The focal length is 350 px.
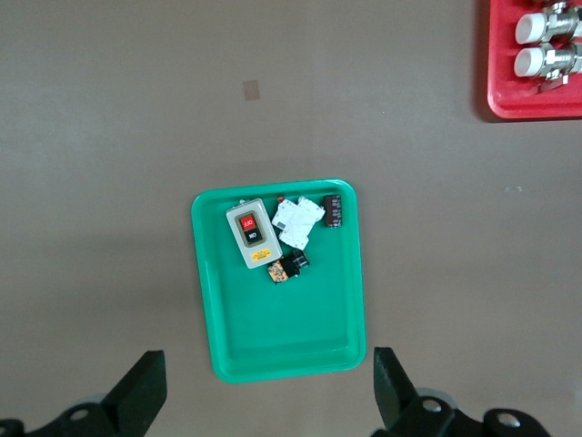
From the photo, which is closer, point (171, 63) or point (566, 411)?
point (171, 63)

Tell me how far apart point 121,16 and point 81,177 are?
25.3 centimetres

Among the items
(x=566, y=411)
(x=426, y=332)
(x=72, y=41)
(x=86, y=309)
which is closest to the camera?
(x=72, y=41)

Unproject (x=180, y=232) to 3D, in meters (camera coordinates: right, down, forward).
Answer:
(-0.188, 0.017, 0.583)

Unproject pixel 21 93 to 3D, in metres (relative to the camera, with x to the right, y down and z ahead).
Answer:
(-0.417, -0.197, 0.535)

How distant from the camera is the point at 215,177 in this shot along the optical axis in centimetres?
57.3

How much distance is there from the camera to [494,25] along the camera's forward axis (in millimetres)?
554

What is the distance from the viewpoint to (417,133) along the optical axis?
582 millimetres

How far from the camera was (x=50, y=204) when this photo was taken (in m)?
0.56

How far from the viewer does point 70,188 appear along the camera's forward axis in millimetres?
561

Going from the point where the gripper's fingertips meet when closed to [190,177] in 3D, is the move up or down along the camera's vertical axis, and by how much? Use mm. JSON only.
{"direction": "up", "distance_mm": 136}

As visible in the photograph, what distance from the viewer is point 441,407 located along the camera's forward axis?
102 mm

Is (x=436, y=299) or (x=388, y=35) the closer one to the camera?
(x=388, y=35)

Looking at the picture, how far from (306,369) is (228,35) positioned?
1.830ft

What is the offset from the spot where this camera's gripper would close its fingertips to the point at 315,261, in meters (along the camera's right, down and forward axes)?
(0.047, 0.005, 0.440)

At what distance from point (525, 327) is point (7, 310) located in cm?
91.5

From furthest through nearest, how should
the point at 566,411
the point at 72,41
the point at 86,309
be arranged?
the point at 566,411, the point at 86,309, the point at 72,41

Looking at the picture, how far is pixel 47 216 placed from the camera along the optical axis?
0.57m

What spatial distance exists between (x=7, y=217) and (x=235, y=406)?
499 millimetres

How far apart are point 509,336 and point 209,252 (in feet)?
1.87

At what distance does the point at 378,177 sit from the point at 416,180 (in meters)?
0.07

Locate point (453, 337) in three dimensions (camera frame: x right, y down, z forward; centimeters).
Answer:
(29.3, 21.1, 64.5)

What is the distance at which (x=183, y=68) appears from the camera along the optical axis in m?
0.54

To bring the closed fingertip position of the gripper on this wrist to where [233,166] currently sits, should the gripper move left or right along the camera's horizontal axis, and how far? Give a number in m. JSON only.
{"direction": "left", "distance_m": 0.088}

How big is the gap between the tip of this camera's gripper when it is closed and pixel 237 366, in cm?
49.5

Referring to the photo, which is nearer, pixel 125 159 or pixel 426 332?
pixel 125 159

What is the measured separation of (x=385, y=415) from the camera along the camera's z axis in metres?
0.13
